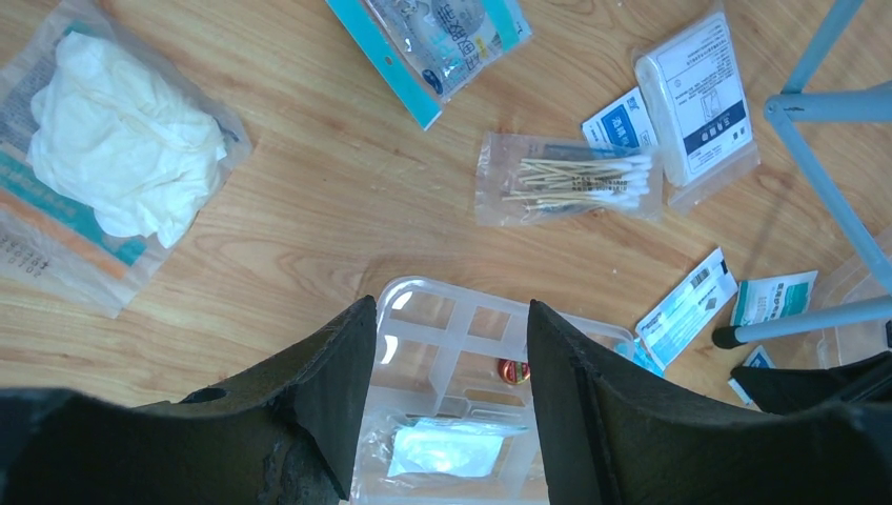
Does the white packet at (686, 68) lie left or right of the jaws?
right

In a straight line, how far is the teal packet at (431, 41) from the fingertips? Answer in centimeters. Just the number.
16.5

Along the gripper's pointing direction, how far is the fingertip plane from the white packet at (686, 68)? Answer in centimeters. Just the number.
20.3

